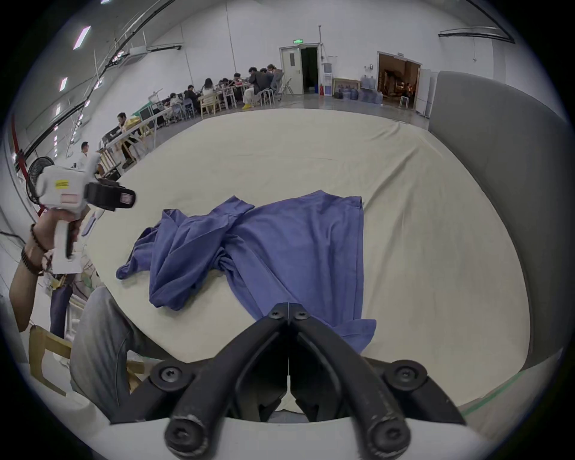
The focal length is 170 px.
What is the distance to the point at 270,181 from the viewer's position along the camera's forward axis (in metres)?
0.441

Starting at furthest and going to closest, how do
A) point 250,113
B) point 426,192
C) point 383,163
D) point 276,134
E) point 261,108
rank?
point 261,108 → point 250,113 → point 276,134 → point 383,163 → point 426,192

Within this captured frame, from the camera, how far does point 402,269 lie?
0.247 metres

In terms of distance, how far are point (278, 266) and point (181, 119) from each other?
724.2cm

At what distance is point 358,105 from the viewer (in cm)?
381.2

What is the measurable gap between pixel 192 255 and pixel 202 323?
0.112 meters

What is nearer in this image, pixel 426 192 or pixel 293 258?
pixel 293 258

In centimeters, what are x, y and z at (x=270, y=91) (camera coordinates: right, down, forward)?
(-47.2, -386.6, 372.7)

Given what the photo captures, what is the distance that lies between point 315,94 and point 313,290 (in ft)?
23.833

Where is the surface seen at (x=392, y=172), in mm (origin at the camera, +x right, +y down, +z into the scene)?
(322, -178, 439)

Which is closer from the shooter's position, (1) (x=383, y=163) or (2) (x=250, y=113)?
(1) (x=383, y=163)

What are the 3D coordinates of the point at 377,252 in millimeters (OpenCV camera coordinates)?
(160, 40, 275)

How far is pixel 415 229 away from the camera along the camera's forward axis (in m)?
0.297

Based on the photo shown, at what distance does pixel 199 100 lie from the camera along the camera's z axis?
148.06 inches

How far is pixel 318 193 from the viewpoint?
374mm

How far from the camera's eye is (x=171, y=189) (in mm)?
484

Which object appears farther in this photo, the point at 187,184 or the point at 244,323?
the point at 187,184

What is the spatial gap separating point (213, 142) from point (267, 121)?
35.8 cm

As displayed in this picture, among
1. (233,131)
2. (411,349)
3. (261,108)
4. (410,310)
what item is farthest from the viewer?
(261,108)

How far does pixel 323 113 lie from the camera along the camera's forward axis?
3.064 ft

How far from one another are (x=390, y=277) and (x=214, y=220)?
32.7 cm

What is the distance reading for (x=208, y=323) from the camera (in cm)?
21.6

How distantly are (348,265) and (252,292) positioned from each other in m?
0.158
